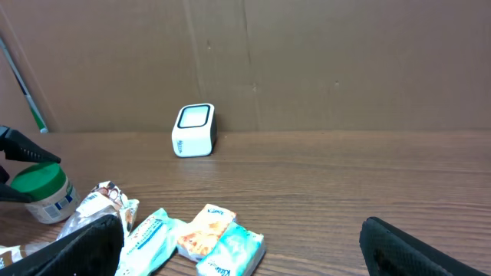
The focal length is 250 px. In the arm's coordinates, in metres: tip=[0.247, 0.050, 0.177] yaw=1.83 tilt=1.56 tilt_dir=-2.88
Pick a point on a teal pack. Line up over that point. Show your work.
Teal pack: at (234, 257)
Going straight down, the gripper lands: below the picture
Gap right in the picture ≈ -0.030 m
Gap up in the picture ≈ 0.121 m
Picture right, in the arm's axes = (cos(yaw), sin(yaw)) = (cos(1.83), sin(1.83)) = (-0.256, 0.967)
Picture up, in the arm's axes = (-sin(yaw), cos(yaw)) = (-0.967, -0.256)
Move = gap right * picture right + gap up * picture up = -0.030 * (-0.256, 0.967) + 0.121 * (-0.967, -0.256) = (-0.109, -0.060) m
Target = tip + move = (0.247, 0.050) + (-0.109, -0.060) = (0.138, -0.010) m
Distance to move = sqrt((-0.109)^2 + (-0.060)^2) = 0.124 m
Lined up already (within 0.02 m)? 0.124 >= 0.02, so no
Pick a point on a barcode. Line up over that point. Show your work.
Barcode: at (50, 209)
Going straight down, the gripper lands: below the picture
Gap right in the picture ≈ -0.336 m
Gap up in the picture ≈ 0.236 m
Picture right, in the arm's axes = (cos(yaw), sin(yaw)) = (cos(1.83), sin(1.83)) = (-0.256, 0.967)
Picture up, in the arm's axes = (-sin(yaw), cos(yaw)) = (-0.967, -0.256)
Move = gap right * picture right + gap up * picture up = -0.336 * (-0.256, 0.967) + 0.236 * (-0.967, -0.256) = (-0.142, -0.385) m
Target = tip + move = (0.247, 0.050) + (-0.142, -0.385) = (0.105, -0.335) m
Distance to move = sqrt((-0.142)^2 + (-0.385)^2) = 0.410 m
Lined up already (within 0.02 m)? 0.410 >= 0.02, so no
